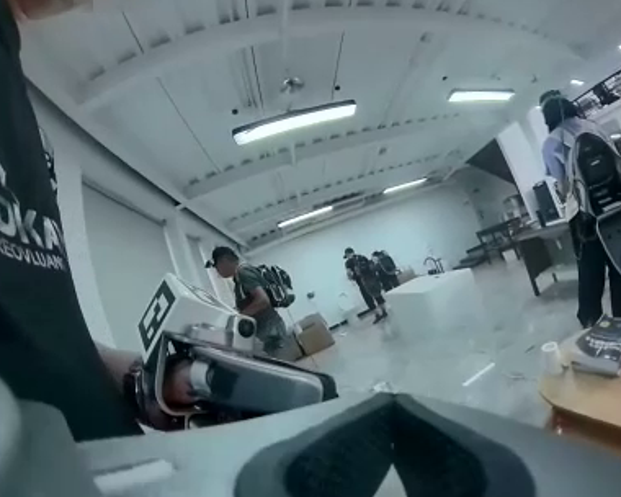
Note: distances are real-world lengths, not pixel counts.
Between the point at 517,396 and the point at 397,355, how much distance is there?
5.429 ft

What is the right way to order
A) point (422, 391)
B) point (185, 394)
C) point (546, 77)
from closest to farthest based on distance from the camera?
point (185, 394) < point (422, 391) < point (546, 77)

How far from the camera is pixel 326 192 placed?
4.719 m

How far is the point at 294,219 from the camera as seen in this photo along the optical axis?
483.4 centimetres

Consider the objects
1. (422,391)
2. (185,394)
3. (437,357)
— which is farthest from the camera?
(437,357)

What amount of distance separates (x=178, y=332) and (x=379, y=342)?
3.526 metres

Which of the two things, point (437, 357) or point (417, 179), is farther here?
point (417, 179)

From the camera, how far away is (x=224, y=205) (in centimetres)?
424.5

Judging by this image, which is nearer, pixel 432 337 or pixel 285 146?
pixel 432 337

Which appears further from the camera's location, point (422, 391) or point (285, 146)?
point (285, 146)

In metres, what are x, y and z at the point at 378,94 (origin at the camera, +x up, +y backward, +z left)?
(1.879, -2.681, -0.698)

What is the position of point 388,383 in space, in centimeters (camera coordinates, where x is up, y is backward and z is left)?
(-124.4, -198.8, -65.1)

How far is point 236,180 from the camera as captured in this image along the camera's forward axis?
10.972 feet

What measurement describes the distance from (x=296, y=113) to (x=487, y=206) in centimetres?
397.5

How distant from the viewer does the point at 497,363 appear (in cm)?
135.0

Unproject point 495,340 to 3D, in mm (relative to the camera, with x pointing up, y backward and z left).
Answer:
(-819, -1651, -1586)

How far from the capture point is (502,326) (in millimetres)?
1812

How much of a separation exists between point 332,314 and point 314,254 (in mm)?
1175

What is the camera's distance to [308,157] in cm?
340.7

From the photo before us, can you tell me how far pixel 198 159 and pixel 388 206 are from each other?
3.172m

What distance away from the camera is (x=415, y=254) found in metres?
4.233

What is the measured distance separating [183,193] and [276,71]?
1984mm

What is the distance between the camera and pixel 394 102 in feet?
9.476
